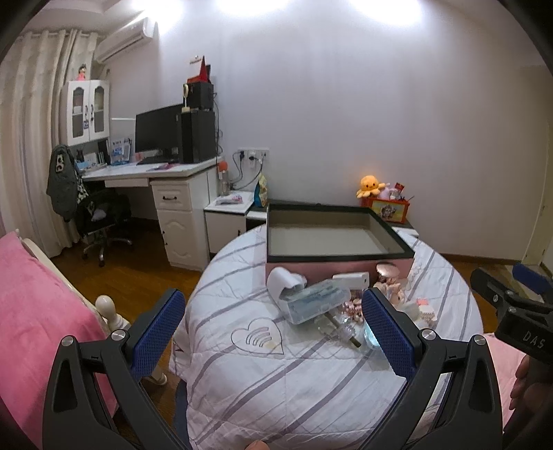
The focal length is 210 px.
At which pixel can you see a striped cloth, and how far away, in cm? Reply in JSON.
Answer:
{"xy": [270, 374], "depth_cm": 19.8}

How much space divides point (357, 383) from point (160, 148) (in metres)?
1.81

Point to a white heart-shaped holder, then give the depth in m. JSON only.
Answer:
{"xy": [282, 282], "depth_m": 0.292}

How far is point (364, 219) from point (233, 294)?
399 mm

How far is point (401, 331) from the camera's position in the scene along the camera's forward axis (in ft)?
0.22

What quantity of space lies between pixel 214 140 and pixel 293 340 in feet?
4.93

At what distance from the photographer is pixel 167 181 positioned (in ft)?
3.79

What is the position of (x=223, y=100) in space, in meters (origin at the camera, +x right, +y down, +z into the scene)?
(-0.360, -0.960, 1.380)

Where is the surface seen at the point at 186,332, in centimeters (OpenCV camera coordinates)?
(-14.7, 18.2, 31.5)

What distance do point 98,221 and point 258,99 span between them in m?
1.57

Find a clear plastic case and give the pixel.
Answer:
(315,300)

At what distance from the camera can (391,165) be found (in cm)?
134.9

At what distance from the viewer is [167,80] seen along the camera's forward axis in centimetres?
135.4

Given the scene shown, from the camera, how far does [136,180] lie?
3.914 feet

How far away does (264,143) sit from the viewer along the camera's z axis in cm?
148.0

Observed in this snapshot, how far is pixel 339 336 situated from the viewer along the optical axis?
0.24 metres

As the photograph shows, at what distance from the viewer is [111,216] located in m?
1.40

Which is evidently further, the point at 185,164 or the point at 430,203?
the point at 430,203

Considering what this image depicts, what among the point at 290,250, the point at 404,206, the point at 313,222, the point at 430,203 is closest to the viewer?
the point at 290,250

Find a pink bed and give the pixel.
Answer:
(31, 312)

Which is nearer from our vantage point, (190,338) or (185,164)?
(190,338)
